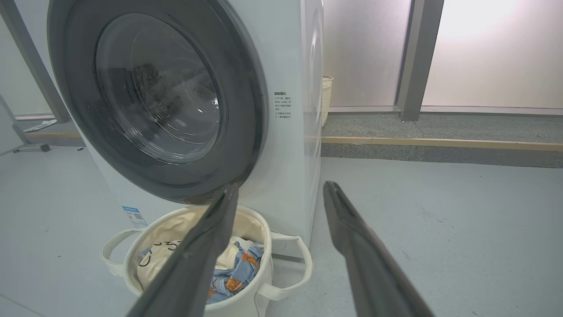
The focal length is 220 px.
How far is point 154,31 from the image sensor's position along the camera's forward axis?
15.99 inches

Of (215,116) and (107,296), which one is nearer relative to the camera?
(215,116)

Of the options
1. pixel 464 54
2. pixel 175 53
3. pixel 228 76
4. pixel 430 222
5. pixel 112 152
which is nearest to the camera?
pixel 228 76

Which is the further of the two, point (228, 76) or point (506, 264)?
point (506, 264)

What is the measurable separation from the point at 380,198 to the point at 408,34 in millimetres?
886

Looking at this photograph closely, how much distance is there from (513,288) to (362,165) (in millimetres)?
663

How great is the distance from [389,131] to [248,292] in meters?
1.019

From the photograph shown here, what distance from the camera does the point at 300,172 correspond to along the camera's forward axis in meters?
0.456

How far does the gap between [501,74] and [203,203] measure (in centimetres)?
153.1

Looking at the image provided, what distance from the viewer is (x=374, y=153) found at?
3.571 feet

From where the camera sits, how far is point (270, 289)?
375 millimetres

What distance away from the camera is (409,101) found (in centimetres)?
113.5

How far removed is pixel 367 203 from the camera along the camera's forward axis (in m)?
0.838

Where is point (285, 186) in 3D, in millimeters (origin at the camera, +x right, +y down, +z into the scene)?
(13, 63, 483)

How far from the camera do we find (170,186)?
20.53 inches

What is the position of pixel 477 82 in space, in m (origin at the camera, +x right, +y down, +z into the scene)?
(1.050, -0.401, 1.107)

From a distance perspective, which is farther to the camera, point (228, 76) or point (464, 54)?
point (464, 54)

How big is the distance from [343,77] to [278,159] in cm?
102.2

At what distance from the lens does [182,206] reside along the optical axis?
60.5 centimetres

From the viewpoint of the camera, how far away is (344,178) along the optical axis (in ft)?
3.247

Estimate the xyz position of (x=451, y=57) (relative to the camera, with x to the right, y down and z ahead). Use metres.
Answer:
(0.882, -0.521, 1.081)

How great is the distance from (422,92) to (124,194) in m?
1.364

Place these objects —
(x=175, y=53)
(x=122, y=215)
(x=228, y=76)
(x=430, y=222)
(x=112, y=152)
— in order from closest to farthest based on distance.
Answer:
1. (x=228, y=76)
2. (x=175, y=53)
3. (x=112, y=152)
4. (x=430, y=222)
5. (x=122, y=215)
